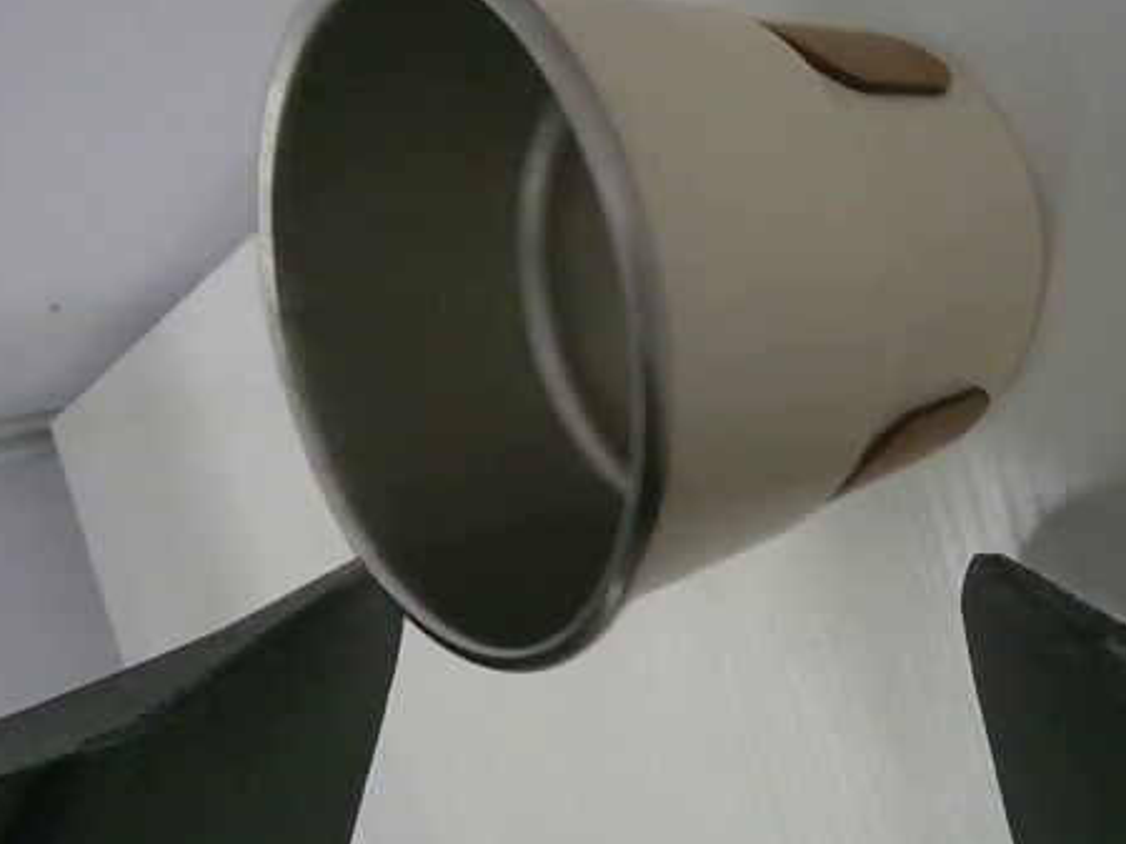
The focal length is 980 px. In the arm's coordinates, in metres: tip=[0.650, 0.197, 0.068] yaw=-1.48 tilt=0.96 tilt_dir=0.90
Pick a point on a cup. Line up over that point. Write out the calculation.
Cup: pixel (656, 334)
Spot straight below the gripper: (836, 517)
Gap right in the image ≈ 0.036 m, after correcting for the viewing angle (in raw pixels, the point is left of the landing spot)
Gap up in the image ≈ 0.045 m
Image right, in the arm's axes = (cos(yaw), sin(yaw)) = (cos(-1.48), sin(-1.48)) = (0.091, -0.996)
Image up, in the arm's axes = (-sin(yaw), cos(yaw)) = (0.996, 0.091)
Move = gap right × image right + gap up × image up = 0.036 × (0.091, -0.996) + 0.045 × (0.996, 0.091) = (0.048, -0.032) m
Target = tip + move = (0.650, 0.197) + (0.048, -0.032) = (0.698, 0.165) m
Distance to move = √(0.048² + (-0.032)²) = 0.058 m
Lined up to begin with (within 0.02 m)? 0.058 ≥ 0.02, so no
